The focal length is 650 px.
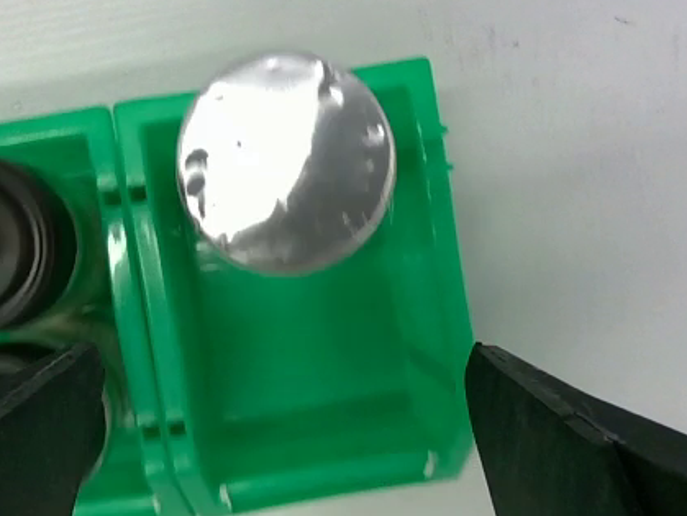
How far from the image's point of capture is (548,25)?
1.088 ft

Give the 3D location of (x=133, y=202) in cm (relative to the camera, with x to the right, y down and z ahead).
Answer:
(-7.7, -2.1, 23.2)

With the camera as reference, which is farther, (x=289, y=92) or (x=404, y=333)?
(x=404, y=333)

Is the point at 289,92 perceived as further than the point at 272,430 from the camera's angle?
No

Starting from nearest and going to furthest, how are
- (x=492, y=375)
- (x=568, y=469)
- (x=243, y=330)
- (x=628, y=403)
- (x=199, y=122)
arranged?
(x=568, y=469) → (x=492, y=375) → (x=199, y=122) → (x=243, y=330) → (x=628, y=403)

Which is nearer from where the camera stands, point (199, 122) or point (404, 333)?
point (199, 122)

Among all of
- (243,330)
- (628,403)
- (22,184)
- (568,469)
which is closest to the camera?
(568,469)

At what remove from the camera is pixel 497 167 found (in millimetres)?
330

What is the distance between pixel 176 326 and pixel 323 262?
9.3cm

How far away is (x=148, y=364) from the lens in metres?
0.232

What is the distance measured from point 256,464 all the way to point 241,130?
0.178 metres

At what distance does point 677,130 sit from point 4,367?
32.6cm

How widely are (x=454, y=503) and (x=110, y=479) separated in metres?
0.170

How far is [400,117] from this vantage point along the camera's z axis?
257 millimetres

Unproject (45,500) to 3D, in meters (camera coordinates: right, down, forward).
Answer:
(-0.054, 0.044, 0.110)

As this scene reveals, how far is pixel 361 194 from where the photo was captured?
16.6 cm

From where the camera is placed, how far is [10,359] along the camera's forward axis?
195mm

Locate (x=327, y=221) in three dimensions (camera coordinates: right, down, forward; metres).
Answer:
(-0.004, -0.009, 0.165)

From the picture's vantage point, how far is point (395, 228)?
300 millimetres

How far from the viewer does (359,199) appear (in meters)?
0.166

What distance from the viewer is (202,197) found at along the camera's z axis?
16.2 cm

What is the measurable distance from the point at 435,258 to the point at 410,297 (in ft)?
0.159

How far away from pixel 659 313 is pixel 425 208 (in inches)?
6.47
